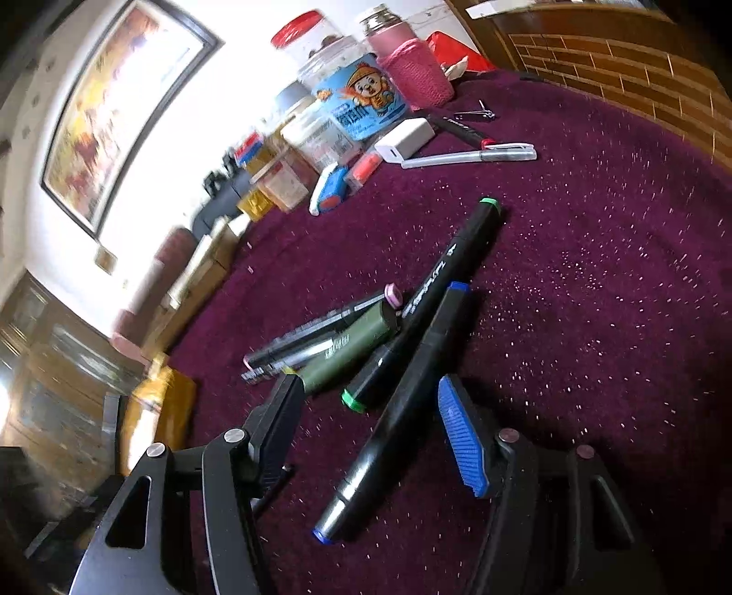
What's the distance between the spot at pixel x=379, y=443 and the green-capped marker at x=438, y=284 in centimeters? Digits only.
8.2
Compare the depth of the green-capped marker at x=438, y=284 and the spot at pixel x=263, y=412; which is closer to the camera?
spot at pixel x=263, y=412
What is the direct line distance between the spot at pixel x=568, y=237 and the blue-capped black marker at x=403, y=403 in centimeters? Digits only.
12.1
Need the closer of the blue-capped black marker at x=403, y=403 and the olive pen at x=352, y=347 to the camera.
blue-capped black marker
